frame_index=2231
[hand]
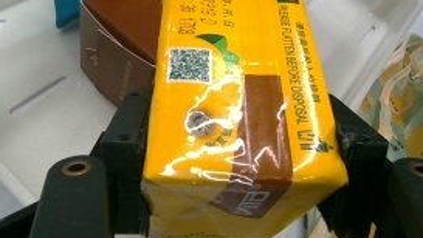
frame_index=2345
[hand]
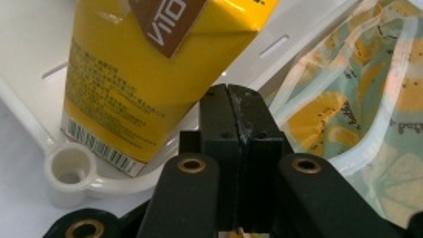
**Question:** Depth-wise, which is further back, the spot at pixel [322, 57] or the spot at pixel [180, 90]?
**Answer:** the spot at pixel [322, 57]

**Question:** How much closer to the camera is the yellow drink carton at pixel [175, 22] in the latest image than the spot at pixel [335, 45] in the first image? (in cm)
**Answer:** 19.4 cm

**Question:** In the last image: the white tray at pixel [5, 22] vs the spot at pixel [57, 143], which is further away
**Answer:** the white tray at pixel [5, 22]

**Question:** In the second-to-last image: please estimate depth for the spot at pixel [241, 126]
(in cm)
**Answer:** about 7.5 cm

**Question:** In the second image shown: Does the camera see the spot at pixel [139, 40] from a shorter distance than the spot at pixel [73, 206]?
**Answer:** yes

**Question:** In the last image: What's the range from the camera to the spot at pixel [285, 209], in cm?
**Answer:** about 7.1 cm

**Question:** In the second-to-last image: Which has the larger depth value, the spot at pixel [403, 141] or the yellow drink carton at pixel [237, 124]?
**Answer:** the spot at pixel [403, 141]

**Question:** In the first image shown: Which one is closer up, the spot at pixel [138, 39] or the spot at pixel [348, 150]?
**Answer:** the spot at pixel [348, 150]

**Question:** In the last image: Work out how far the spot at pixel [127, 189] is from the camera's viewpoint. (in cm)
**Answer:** about 11.4 cm

